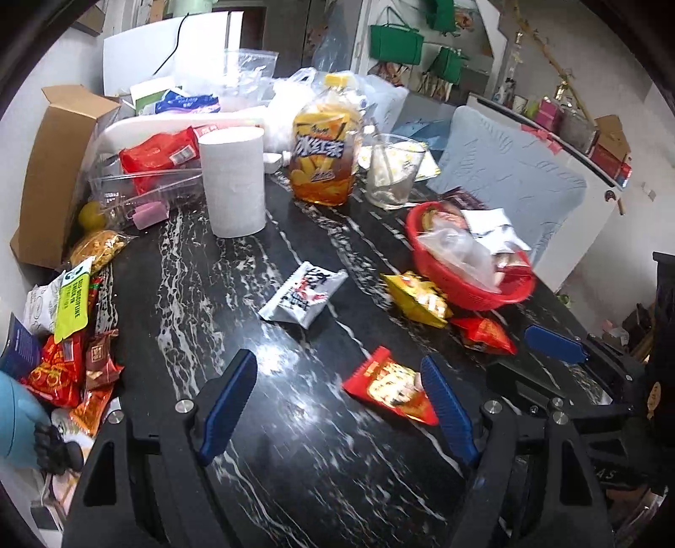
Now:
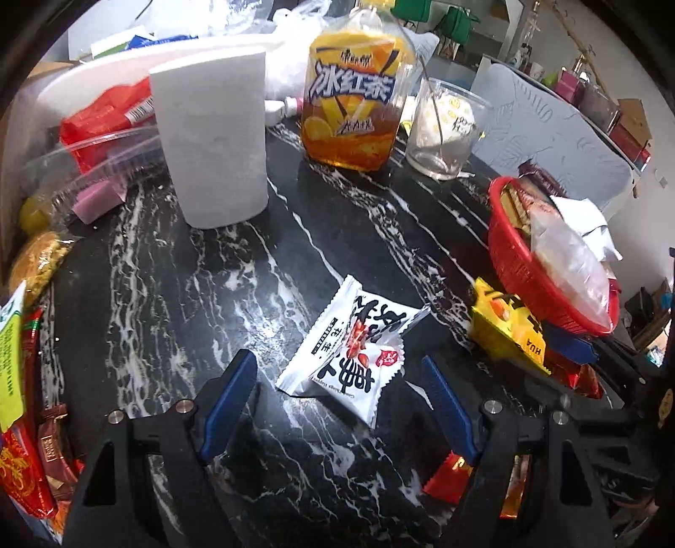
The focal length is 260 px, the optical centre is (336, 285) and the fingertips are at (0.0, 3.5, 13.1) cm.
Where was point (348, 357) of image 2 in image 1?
[295, 292]
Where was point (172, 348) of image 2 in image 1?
[202, 297]
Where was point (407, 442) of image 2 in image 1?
[333, 355]
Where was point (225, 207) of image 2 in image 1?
[238, 226]
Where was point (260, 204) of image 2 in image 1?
[260, 225]
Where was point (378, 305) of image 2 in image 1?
[316, 271]
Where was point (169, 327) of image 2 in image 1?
[201, 287]
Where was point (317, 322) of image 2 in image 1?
[285, 283]
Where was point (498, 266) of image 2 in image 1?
[415, 261]
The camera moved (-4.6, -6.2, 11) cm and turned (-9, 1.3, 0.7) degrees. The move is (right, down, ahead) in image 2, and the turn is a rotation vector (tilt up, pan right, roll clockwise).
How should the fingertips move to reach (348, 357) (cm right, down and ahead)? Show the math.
Match in image 1: (295, 292)
Lens distortion: small
With the camera's turn undone = (295, 292) rotated by (9, -1.3, -0.7) degrees = (288, 251)
Shift in y = 251 − 357 = -106 px
Pixels from centre = 251 − 285 = -34 px
Depth = (focal length × move down − pixels from centre × move ahead) ÷ shift = (260 × (-6.2) − (-34) × 11) ÷ (-106) = (-1612 − (-374)) ÷ (-106) = -1238 ÷ (-106) = 11.7 cm
Right of the camera ≈ 0.5 cm
Down from the camera ≈ 3.4 cm
Offset = (right, down, depth) − fingertips = (0.5, 3.4, 11.7) − (0.0, 3.5, 13.1) = (0.5, -0.1, -1.4) cm
Between the fingers? yes
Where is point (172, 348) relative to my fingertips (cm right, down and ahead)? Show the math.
Match in image 1: (202, 297)
Lens distortion: too large to triangulate
Depth by eye ≈ 13.0 cm
Right of the camera ≈ -9.8 cm
Down from the camera ≈ 3.8 cm
Offset = (right, down, depth) − fingertips = (-9.8, 3.8, 13.0) − (0.0, 3.5, 13.1) = (-9.8, 0.3, -0.1) cm
Between the fingers? no
